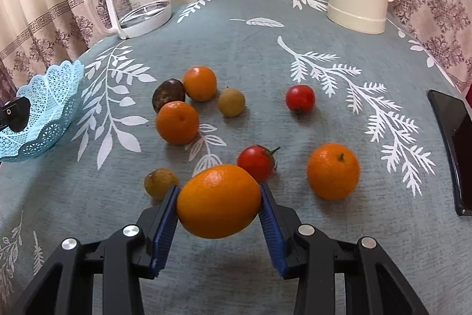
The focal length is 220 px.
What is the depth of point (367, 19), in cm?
27.4
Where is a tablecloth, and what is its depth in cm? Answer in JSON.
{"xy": [256, 50], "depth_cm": 28.4}
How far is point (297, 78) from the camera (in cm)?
23.1
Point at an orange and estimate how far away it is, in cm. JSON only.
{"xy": [219, 201], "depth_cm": 9.4}
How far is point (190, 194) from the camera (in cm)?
10.0
